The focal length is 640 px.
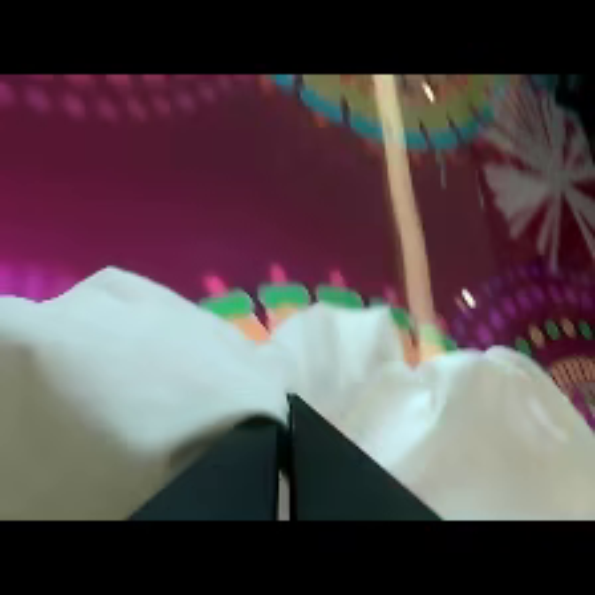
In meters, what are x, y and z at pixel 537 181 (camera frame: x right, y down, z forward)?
(0.337, -0.165, 0.826)

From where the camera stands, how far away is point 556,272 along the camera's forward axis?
771 mm

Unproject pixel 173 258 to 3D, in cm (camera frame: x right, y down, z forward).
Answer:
(-8.7, -4.2, 53.6)

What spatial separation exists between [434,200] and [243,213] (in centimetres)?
24.7

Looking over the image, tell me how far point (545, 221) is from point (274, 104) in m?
0.39

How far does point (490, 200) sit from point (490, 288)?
12.4 centimetres

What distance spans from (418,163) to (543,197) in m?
0.21

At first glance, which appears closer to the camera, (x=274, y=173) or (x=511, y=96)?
(x=274, y=173)

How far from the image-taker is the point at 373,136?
0.70 m

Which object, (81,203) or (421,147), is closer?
(81,203)

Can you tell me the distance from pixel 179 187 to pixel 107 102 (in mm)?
93

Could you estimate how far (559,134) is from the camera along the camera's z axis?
0.89m

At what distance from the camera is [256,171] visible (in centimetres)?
60.5

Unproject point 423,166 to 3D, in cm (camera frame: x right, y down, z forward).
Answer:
(16.6, -16.3, 72.6)

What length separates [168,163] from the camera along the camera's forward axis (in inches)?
22.08

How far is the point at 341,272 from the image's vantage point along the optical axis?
0.61m

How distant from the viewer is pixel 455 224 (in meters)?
0.72

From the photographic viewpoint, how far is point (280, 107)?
0.65 m

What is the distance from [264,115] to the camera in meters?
0.63

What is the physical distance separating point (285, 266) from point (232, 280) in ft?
0.19

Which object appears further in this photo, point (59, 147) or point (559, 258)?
point (559, 258)
